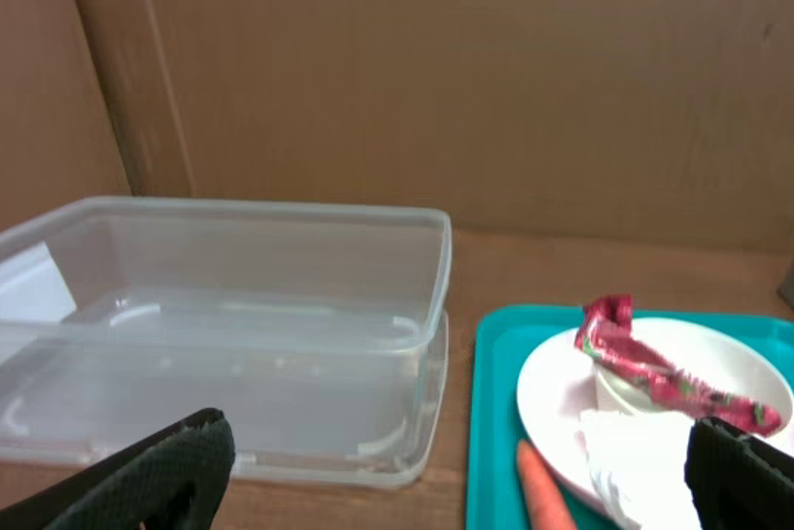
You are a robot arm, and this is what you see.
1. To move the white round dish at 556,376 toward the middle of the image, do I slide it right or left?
left
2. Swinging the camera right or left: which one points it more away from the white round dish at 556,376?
left
